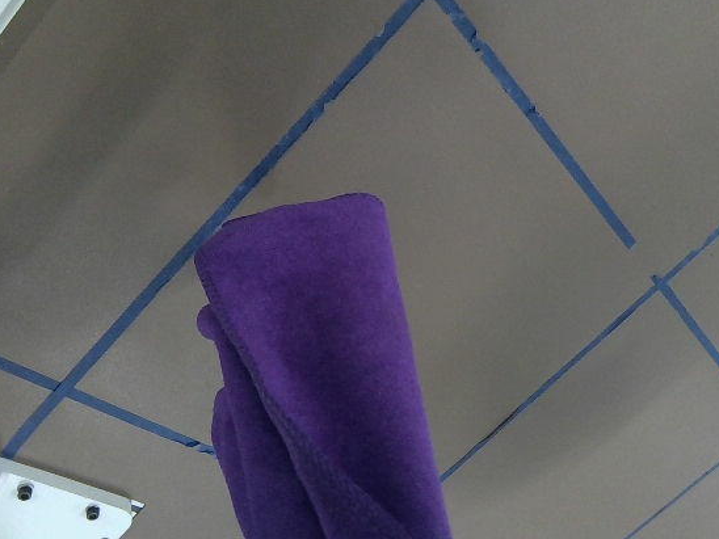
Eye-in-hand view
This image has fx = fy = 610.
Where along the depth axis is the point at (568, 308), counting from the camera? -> Estimated at 600 mm.
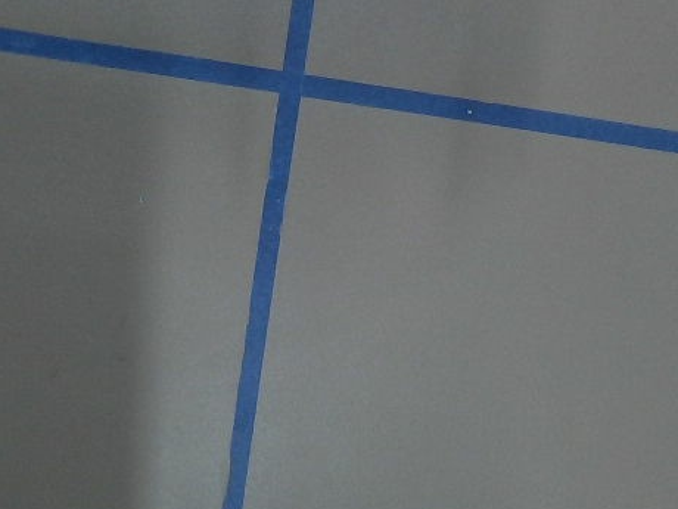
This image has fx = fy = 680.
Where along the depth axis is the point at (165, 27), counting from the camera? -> Estimated at 303 mm.
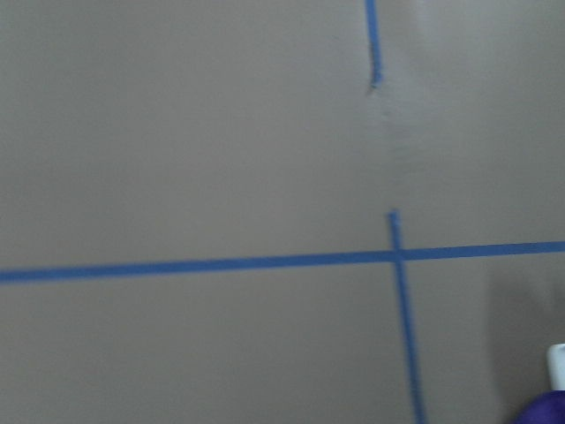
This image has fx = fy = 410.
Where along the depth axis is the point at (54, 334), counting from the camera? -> Estimated at 318 mm.
